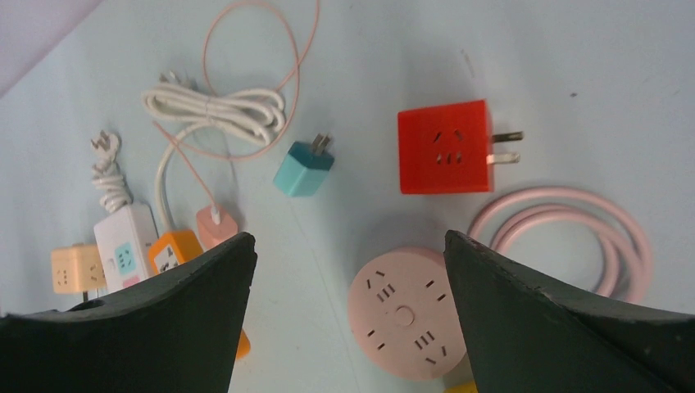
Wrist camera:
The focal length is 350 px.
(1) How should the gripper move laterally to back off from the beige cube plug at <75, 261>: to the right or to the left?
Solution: right
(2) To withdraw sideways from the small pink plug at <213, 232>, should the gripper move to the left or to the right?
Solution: right
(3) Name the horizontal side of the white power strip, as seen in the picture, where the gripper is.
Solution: right
